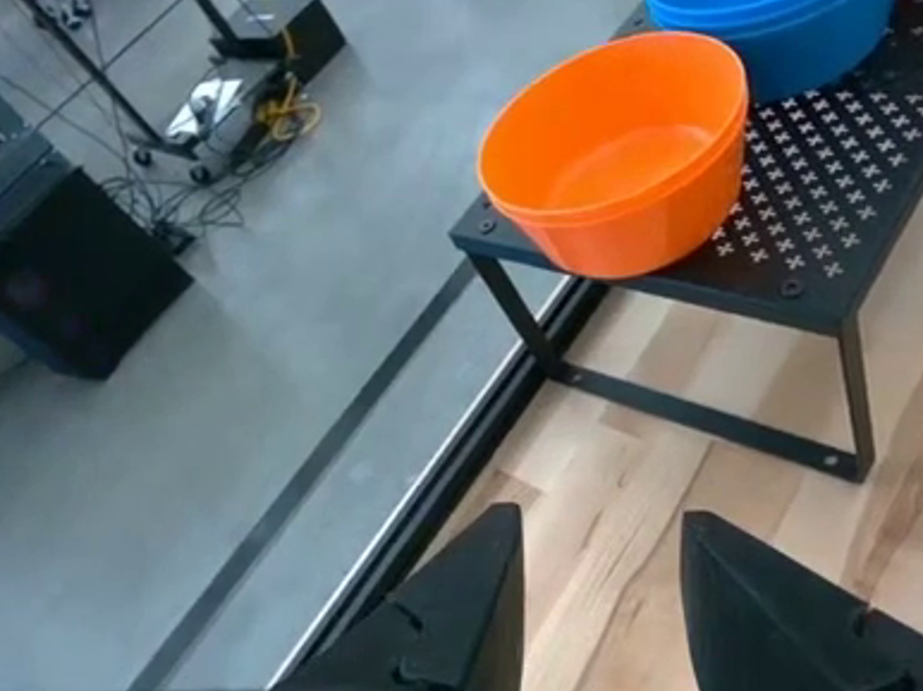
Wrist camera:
If you stood in front of the camera looking at it, would the blue bowl at <799, 51> be on your left?
Answer: yes
If a hand at the photo's centre retreats from the blue bowl at <799, 51>, does it go right or left?
Answer: left
